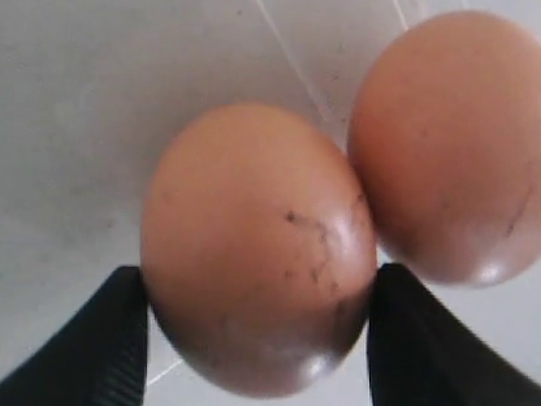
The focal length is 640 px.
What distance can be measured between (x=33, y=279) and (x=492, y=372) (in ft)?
0.30

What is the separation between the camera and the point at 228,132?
106 mm

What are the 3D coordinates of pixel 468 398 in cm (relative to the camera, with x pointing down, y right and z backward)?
(2.2, 2.3, -7.8)

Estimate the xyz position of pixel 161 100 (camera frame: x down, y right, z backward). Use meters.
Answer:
(-0.020, -0.021, -0.122)

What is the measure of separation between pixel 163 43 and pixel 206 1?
0.036ft

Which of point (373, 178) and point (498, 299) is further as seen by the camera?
point (498, 299)

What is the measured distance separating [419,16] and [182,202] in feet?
0.22

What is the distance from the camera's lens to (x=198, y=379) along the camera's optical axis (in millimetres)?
168

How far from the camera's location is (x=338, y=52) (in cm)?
13.2

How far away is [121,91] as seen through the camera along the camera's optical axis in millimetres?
118

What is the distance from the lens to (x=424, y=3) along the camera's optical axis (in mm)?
133

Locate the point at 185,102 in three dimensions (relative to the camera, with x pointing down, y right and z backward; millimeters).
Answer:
(-20, -17, -124)

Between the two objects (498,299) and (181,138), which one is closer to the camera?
(181,138)

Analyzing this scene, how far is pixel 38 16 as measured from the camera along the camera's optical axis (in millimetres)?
106

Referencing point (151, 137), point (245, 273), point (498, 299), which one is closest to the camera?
point (245, 273)

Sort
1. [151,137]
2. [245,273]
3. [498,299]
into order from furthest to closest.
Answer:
1. [498,299]
2. [151,137]
3. [245,273]

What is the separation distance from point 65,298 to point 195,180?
0.05 meters

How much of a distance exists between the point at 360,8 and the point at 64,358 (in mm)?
86

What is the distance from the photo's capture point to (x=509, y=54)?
0.11 m

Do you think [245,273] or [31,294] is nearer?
[245,273]

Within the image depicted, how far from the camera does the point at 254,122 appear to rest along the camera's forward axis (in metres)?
0.11

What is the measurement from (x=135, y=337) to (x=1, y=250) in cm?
3.7

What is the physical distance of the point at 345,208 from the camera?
0.347 ft
